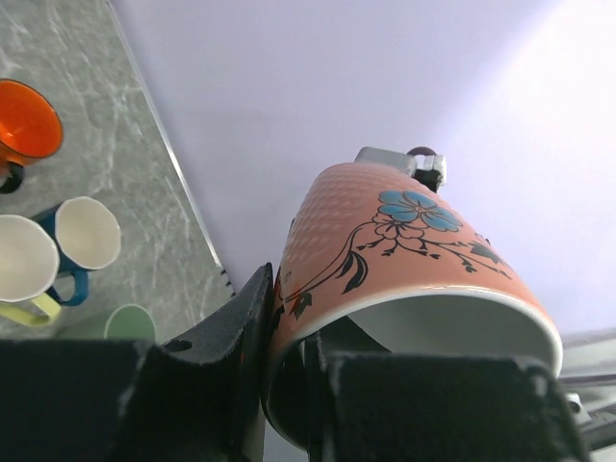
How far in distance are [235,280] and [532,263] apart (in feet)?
2.10

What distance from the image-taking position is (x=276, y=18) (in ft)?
2.27

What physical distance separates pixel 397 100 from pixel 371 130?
0.07 metres

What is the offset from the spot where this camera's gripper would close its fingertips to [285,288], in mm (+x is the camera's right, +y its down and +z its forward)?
(0, -2, -40)

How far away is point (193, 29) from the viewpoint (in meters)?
0.74

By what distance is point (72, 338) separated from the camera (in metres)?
0.45

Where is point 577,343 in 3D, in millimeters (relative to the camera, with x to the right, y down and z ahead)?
(567, 230, 781)

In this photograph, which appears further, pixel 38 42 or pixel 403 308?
pixel 38 42

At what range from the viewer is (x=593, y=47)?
58.9cm

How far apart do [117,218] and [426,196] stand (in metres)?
0.59

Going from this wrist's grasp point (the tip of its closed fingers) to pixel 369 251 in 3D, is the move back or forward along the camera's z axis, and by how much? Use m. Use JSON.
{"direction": "back", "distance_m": 0.054}

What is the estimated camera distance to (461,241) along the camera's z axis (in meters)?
0.10

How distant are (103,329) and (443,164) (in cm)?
39.0

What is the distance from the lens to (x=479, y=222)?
0.73 meters

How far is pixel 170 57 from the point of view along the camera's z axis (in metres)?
0.77

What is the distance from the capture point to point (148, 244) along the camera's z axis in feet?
2.14

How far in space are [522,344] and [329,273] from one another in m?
0.06

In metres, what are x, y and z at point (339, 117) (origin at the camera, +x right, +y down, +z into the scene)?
(0.062, -0.221, 0.721)

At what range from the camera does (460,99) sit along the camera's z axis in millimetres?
662

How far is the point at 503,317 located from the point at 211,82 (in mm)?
774

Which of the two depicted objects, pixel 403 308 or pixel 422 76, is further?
pixel 422 76

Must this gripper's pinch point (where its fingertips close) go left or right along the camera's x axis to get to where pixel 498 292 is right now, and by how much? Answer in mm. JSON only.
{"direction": "right", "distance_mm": 47}

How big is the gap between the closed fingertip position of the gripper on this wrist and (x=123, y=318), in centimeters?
39.5

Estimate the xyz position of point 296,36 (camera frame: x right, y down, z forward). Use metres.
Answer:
(-0.018, -0.365, 0.693)

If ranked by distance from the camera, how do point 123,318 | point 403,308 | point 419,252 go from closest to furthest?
point 419,252 < point 403,308 < point 123,318

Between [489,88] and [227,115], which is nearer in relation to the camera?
[489,88]

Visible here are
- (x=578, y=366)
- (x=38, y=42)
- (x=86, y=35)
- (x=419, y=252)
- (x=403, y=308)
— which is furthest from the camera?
(x=578, y=366)
